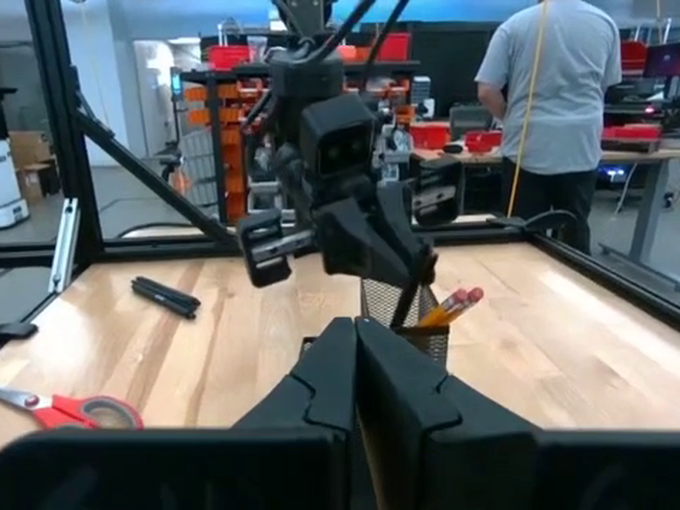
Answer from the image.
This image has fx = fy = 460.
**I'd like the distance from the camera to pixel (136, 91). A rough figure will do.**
It's 4.3 meters away.

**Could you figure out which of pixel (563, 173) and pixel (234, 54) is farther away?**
Pixel (234, 54), it's more distant.

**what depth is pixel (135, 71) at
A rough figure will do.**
About 4.3 meters.

